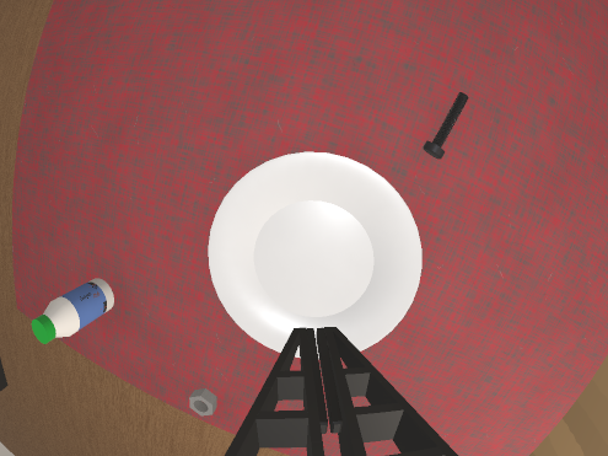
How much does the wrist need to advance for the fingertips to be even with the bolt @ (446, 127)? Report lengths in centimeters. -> The remaining forward travel before the fingers are even with the bolt @ (446, 127) is 17.8 cm.
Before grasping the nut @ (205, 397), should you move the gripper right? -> no
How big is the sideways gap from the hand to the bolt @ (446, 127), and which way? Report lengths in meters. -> To line the gripper up with the bolt @ (446, 127), it needs to move 0.131 m to the right.
